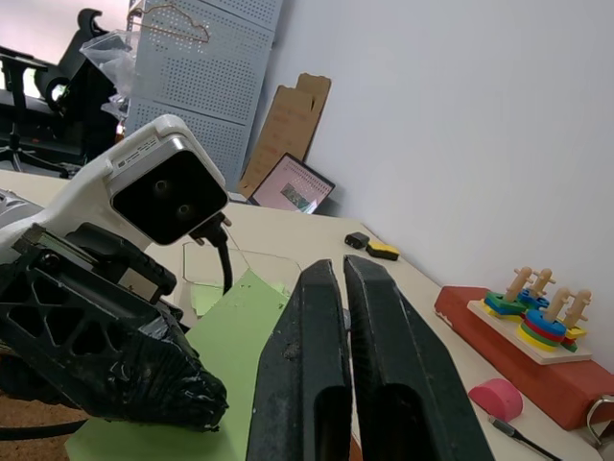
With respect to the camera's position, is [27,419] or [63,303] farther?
[27,419]

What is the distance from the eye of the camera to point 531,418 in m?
0.443

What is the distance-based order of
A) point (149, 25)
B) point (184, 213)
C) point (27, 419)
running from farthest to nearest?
1. point (149, 25)
2. point (27, 419)
3. point (184, 213)

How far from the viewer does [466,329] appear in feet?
1.845

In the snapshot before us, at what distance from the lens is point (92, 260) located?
0.132 m

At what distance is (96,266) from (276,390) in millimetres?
98

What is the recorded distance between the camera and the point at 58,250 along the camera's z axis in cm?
12.8

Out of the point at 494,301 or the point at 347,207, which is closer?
the point at 494,301

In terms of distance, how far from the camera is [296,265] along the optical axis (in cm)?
52.3

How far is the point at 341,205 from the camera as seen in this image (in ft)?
3.387

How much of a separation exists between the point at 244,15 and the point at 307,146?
564mm

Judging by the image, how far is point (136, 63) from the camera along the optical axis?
1240 mm

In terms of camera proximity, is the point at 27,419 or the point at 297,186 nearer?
the point at 27,419

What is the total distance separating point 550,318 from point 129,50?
1.405 meters

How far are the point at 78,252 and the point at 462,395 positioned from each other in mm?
128

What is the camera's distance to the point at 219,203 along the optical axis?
17.4 cm

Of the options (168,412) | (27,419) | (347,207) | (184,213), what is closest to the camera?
(168,412)

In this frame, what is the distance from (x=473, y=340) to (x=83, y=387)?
0.564 m

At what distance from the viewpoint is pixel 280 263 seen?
0.522m

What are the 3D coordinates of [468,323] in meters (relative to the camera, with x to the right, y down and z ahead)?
(0.247, 0.138, 0.560)

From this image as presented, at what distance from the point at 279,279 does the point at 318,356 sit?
452mm

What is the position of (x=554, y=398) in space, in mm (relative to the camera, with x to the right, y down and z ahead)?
(304, 203, 453)

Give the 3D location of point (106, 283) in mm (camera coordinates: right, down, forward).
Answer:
(-59, 16, 112)
